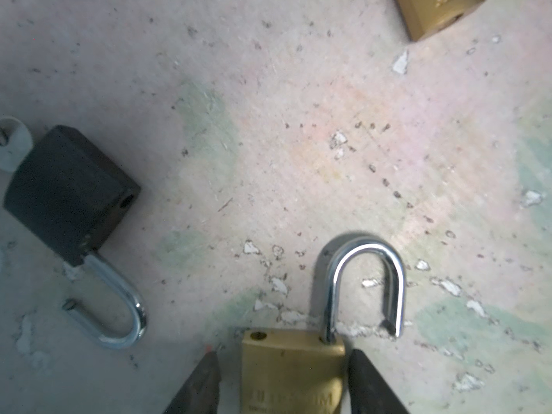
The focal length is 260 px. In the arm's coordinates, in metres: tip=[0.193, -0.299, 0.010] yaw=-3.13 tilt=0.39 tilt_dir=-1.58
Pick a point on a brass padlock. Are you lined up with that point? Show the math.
Brass padlock: at (293, 364)
Going straight down, the gripper lands at: (280, 363)
Offset right in the image ≈ 0.005 m
Offset up in the image ≈ 0.004 m
Image right, in the arm's axes = (cos(yaw), sin(yaw)) = (cos(-3.13), sin(-3.13)) = (-1.000, -0.012)
Image up, in the arm's axes = (-sin(yaw), cos(yaw)) = (0.012, -1.000)
Move = offset right × image right + offset up × image up = 0.005 × (-1.000, -0.012) + 0.004 × (0.012, -1.000) = (-0.005, -0.004) m
Target = tip + move = (0.193, -0.299) + (-0.005, -0.004) = (0.188, -0.303) m
Length of the move = √((-0.005)² + (-0.004)²) = 0.006 m
Lined up (within 0.02 m)? 0.006 < 0.02, so yes
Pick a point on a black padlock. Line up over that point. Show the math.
Black padlock: at (70, 195)
Going straight down, the gripper lands at: (280, 363)
Offset right in the image ≈ -0.064 m
Offset up in the image ≈ 0.057 m
Image right, in the arm's axes = (cos(yaw), sin(yaw)) = (cos(-3.13), sin(-3.13)) = (-1.000, -0.012)
Image up, in the arm's axes = (-sin(yaw), cos(yaw)) = (0.012, -1.000)
Move = offset right × image right + offset up × image up = -0.064 × (-1.000, -0.012) + 0.057 × (0.012, -1.000) = (0.065, -0.056) m
Target = tip + move = (0.193, -0.299) + (0.065, -0.056) = (0.258, -0.355) m
Length of the move = √(0.065² + (-0.056)²) = 0.086 m
Lined up before moving (within 0.02 m)? 0.086 ≥ 0.02, so no
